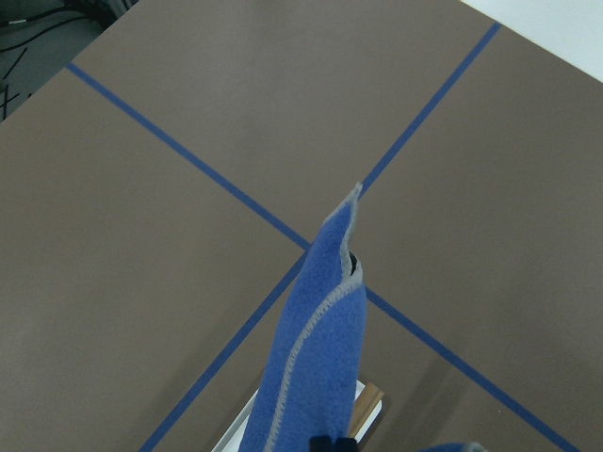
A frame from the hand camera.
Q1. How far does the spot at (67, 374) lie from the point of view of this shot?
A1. 441 millimetres, roughly.

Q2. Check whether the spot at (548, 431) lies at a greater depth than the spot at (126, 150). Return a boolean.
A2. False

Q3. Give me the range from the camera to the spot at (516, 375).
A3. Roughly 438 millimetres.

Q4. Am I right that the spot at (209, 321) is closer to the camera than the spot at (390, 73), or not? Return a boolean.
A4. True

